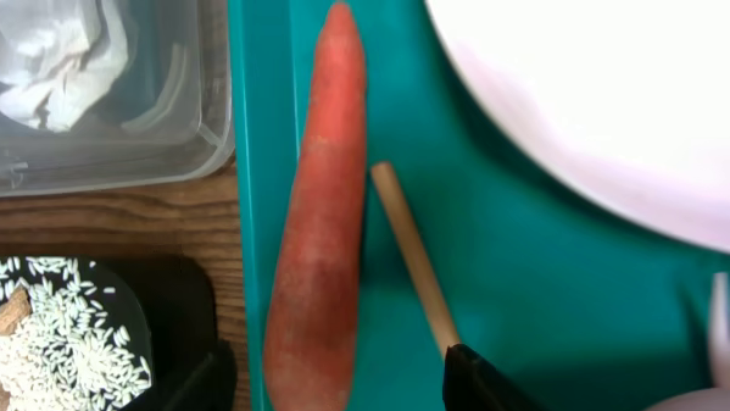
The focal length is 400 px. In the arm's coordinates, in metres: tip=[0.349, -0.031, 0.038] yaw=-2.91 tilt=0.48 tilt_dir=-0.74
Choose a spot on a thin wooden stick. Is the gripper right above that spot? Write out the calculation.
Thin wooden stick: at (384, 177)
Spot straight below the gripper: (362, 326)
Offset right in the picture ≈ 0.004 m
Offset up in the picture ≈ 0.045 m
Picture right, in the arm's axes = (cos(yaw), sin(yaw)) = (cos(-2.91), sin(-2.91)) = (-0.973, -0.230)
Picture up, in the arm's axes = (-sin(yaw), cos(yaw)) = (0.230, -0.973)
Move = offset right × picture right + offset up × picture up = 0.004 × (-0.973, -0.230) + 0.045 × (0.230, -0.973) = (0.006, -0.045) m
Goal = tip + move = (0.349, -0.031) + (0.006, -0.045) = (0.355, -0.076) m
Distance to move = √(0.006² + (-0.045)²) = 0.045 m
Lined up (within 0.02 m)? 0.045 ≥ 0.02, so no
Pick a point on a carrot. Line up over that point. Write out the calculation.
Carrot: at (311, 318)
Spot straight below the gripper: (362, 326)
Offset right in the picture ≈ -0.012 m
Offset up in the picture ≈ 0.005 m
Picture right, in the arm's axes = (cos(yaw), sin(yaw)) = (cos(-2.91), sin(-2.91)) = (-0.973, -0.230)
Picture up, in the arm's axes = (-sin(yaw), cos(yaw)) = (0.230, -0.973)
Move = offset right × picture right + offset up × picture up = -0.012 × (-0.973, -0.230) + 0.005 × (0.230, -0.973) = (0.013, -0.002) m
Goal = tip + move = (0.349, -0.031) + (0.013, -0.002) = (0.362, -0.033) m
Distance to move = √(0.013² + (-0.002)²) = 0.013 m
Lined up already (within 0.02 m)? 0.013 < 0.02, so yes
